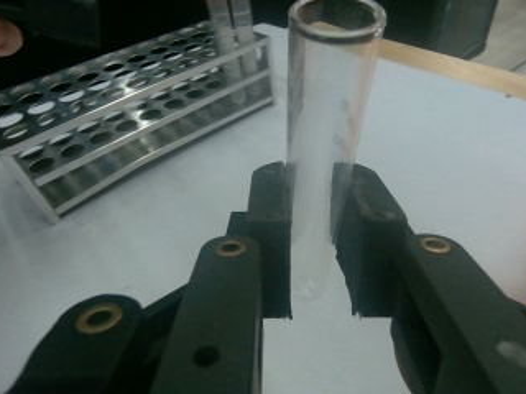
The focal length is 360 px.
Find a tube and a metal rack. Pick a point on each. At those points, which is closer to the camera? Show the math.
Tube: at (318, 45), depth ≈ 5.9 cm
Metal rack: at (79, 104), depth ≈ 27.6 cm
Comparison: 5.9 < 27.6
Answer: tube
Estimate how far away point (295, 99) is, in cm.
6.9
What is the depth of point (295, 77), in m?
0.066
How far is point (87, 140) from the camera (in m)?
0.289
